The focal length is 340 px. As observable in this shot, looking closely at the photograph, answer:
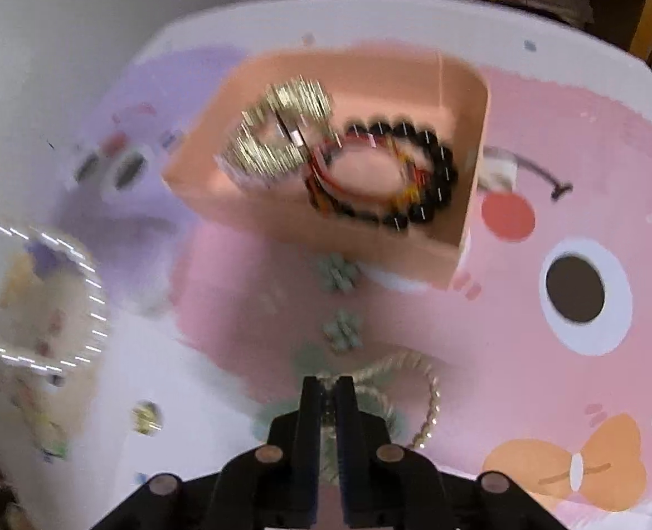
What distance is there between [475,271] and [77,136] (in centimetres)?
49.8

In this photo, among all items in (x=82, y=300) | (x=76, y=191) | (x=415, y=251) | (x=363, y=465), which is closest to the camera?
(x=363, y=465)

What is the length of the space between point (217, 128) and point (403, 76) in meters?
0.133

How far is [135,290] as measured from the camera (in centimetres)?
22.1

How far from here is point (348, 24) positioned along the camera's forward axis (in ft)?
0.936

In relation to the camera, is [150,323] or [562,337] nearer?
[562,337]

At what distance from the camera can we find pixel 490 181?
0.165m

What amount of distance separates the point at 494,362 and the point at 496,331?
1.6cm

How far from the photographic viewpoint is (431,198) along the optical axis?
179 millimetres

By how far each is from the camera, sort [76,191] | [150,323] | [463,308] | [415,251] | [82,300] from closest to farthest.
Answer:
[415,251] → [463,308] → [150,323] → [82,300] → [76,191]

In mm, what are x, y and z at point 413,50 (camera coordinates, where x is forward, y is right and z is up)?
(250, 75, 190)

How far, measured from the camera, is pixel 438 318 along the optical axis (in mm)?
168

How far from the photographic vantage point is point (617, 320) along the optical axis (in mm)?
140

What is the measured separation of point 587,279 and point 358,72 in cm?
19.6

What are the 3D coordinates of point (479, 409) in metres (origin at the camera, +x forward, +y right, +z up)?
(0.145, 0.076, -0.070)

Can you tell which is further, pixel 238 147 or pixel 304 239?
pixel 238 147

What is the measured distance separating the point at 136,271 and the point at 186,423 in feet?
0.394

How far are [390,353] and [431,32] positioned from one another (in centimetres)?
28.8

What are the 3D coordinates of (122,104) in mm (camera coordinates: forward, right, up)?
(343, -255, 211)

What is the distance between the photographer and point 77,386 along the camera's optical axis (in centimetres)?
20.4

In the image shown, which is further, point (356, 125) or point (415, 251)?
point (356, 125)

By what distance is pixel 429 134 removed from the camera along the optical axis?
0.194 meters

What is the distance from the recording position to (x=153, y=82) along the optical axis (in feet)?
1.109
